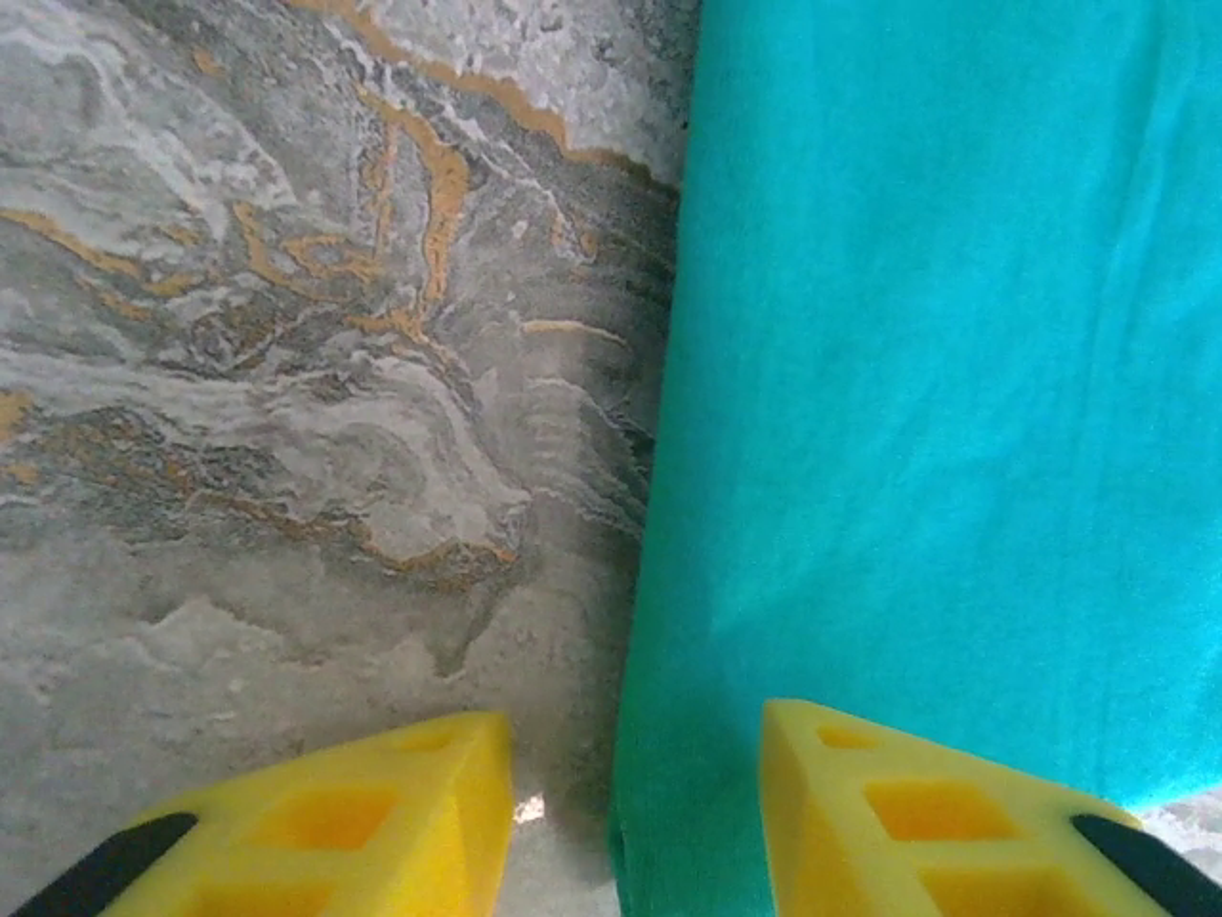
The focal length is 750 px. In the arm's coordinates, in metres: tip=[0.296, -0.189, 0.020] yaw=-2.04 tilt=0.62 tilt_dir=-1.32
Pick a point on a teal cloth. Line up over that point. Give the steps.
Teal cloth: pixel (936, 505)
Spot straight below the gripper: (617, 731)
Offset right in the picture ≈ 0.051 m
Offset up in the picture ≈ 0.027 m
Picture right, in the arm's axes = (cos(yaw), sin(yaw)) = (cos(-2.04), sin(-2.04)) = (-0.452, -0.892)
Picture up, in the arm's axes = (-sin(yaw), cos(yaw)) = (0.892, -0.452)
Move = offset right × picture right + offset up × picture up = 0.051 × (-0.452, -0.892) + 0.027 × (0.892, -0.452) = (0.001, -0.058) m
Goal = tip + move = (0.296, -0.189) + (0.001, -0.058) = (0.297, -0.247) m
Length of the move = √(0.001² + (-0.058)²) = 0.058 m
Lined up to begin with (within 0.02 m)? 0.058 ≥ 0.02, so no
